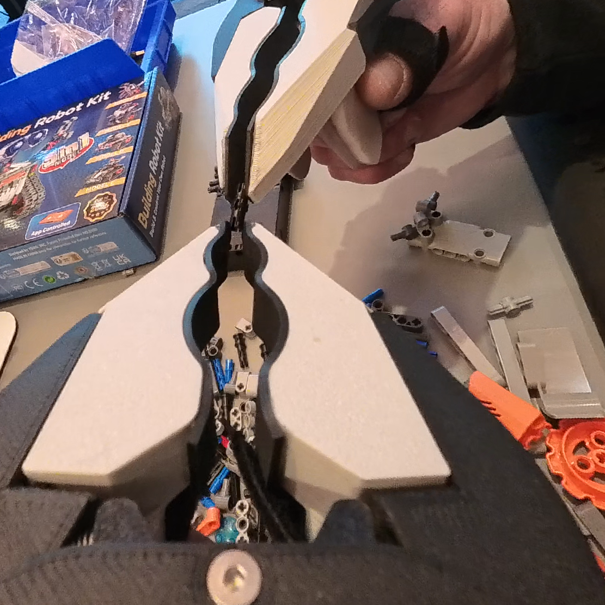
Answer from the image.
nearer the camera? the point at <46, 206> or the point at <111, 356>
The point at <111, 356>
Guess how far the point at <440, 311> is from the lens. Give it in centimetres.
~27.4 centimeters
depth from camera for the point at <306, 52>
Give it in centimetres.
~14.7 centimeters
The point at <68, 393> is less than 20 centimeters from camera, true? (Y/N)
Y
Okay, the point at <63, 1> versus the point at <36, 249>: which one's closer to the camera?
The point at <36, 249>
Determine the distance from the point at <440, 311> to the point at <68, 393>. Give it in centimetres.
~23.5 centimeters
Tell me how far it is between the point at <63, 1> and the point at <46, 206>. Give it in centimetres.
~35.5 centimeters
